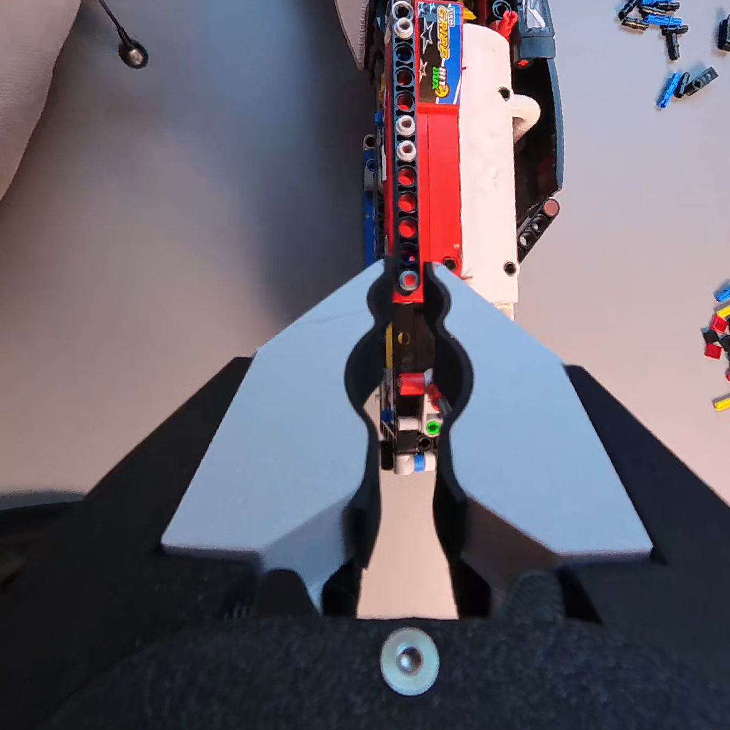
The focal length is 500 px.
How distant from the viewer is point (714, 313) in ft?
0.949

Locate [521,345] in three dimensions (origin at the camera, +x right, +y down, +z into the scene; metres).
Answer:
(0.032, -0.004, 0.097)

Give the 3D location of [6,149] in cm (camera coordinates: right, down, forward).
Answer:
(-17.5, -10.8, 25.3)

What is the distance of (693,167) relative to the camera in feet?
0.941

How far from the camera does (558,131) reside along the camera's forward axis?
17.5 centimetres

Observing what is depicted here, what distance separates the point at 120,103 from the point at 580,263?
0.272m

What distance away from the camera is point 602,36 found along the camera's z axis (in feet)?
0.924

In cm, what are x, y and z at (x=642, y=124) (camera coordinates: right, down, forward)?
(17.6, -15.2, 28.4)

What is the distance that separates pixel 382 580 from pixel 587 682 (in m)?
0.243

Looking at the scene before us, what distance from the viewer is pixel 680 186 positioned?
28.6cm

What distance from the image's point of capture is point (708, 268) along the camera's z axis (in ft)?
0.946

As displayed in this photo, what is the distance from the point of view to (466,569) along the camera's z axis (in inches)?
10.94

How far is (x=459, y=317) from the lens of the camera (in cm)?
10.6

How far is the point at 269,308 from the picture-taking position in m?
0.272

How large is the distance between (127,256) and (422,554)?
0.222 m
